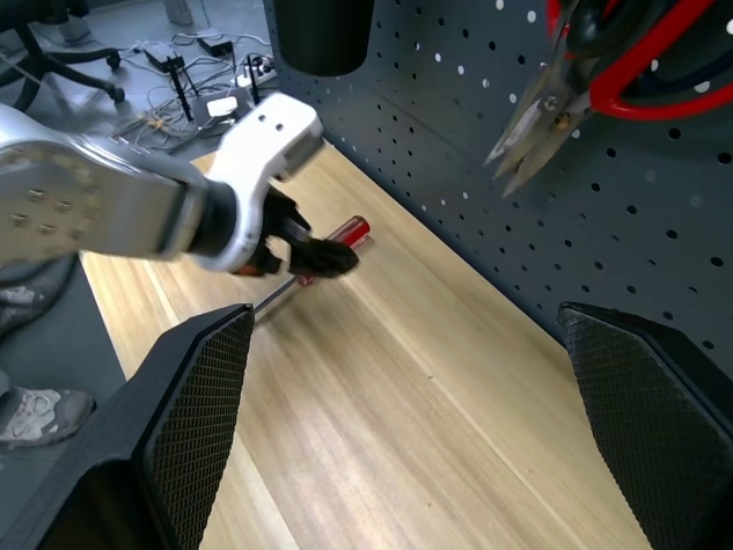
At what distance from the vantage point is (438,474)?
0.30 m

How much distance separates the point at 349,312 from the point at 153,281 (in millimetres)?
184

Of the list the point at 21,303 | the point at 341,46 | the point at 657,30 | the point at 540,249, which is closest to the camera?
the point at 657,30

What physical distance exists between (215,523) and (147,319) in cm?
18.2

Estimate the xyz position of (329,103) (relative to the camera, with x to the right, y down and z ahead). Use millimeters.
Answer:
(-41, -190, 504)

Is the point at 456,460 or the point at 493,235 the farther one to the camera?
the point at 493,235

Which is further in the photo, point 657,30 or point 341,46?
point 341,46

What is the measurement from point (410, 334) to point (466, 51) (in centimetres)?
20.8

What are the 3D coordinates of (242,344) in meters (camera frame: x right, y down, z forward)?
(-0.026, 0.015, 0.096)

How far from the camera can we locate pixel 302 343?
0.36 meters

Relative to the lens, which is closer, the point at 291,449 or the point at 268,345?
the point at 291,449

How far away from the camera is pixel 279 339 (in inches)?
14.51

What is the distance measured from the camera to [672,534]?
0.07 metres

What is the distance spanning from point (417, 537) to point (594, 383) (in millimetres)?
233

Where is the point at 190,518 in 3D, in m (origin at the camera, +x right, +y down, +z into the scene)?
(-0.026, 0.037, 0.068)

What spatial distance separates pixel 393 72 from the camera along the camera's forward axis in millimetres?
378

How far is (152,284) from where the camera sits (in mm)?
411

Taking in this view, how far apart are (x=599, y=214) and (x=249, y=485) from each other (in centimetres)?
27.9

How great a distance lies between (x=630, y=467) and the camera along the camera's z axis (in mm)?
78

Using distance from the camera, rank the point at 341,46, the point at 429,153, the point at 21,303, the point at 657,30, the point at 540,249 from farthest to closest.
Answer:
1. the point at 21,303
2. the point at 429,153
3. the point at 540,249
4. the point at 341,46
5. the point at 657,30

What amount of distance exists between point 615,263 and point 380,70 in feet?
0.81

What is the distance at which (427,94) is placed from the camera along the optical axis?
0.35 meters

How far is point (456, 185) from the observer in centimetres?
38.0
